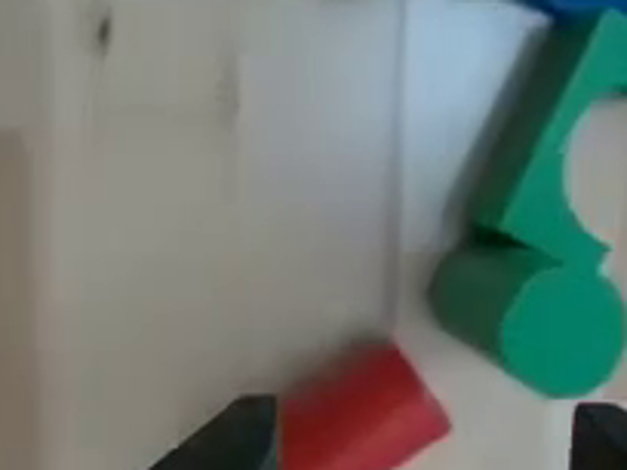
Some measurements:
the spot at (112, 32) depth (inches): 9.9
the spot at (106, 56) depth (inches): 9.9
the spot at (26, 443) depth (inches): 10.2
the spot at (32, 72) depth (inches): 9.8
the spot at (253, 84) depth (inches): 10.1
the spot at (176, 32) depth (inches): 10.0
the spot at (625, 287) observed depth (inches): 10.8
true distance the spot at (625, 287) to the spot at (176, 32) (inches): 5.5
